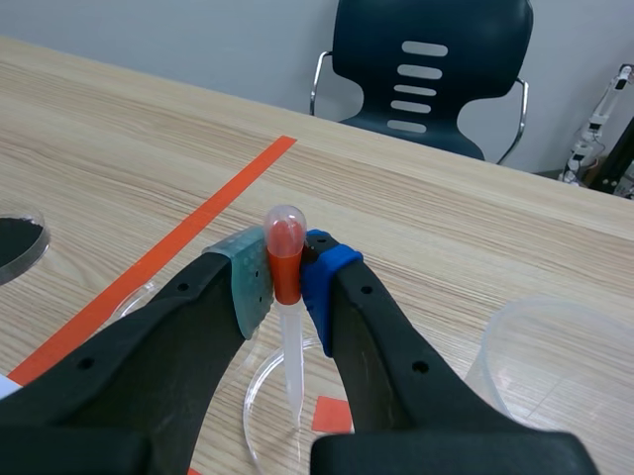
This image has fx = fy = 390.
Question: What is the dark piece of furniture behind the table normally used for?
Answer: It is a chair, normally used for sitting on.

Question: What is the depth value of the surface at x=611, y=97, in mm?
Answer: 1325 mm

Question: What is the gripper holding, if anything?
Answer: A plastic dropper pipette

Question: What is the depth value of the surface at x=52, y=275, in mm?
Answer: 270 mm

Question: Which sits closer to the camera, the red tape square at pixel x=331, y=414 or the surface at x=430, y=339, in this frame?
Answer: The red tape square at pixel x=331, y=414

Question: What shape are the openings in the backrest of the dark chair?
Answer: They are horizontal slots with rounded ends.

